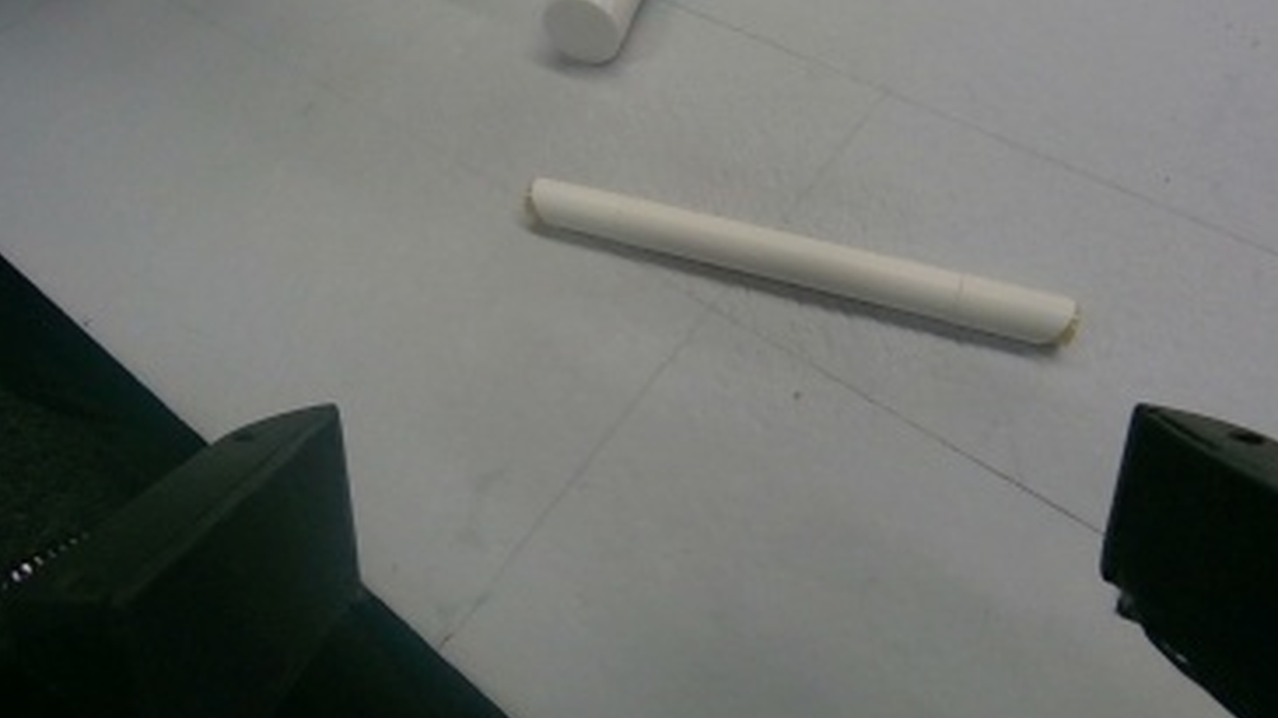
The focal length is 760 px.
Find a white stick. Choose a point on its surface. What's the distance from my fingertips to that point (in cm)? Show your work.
Where the fingertips would meet: pixel (717, 428), depth ~ 11.2 cm
White stick: pixel (1031, 316), depth ~ 18.5 cm
Ahead = object depth - fingertip depth = 18.5 - 11.2 = 7.3 cm
Right of the fingertips ~ 8.2 cm
Down from the fingertips ~ -2.3 cm
Distance = sqrt(ahead**2 + right**2 + down**2) = sqrt(7.3**2 + 8.2**2 + (-2.3)**2) = 11.2 cm
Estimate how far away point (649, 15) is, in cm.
25.9
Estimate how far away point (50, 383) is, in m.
0.227
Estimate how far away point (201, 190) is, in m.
0.248
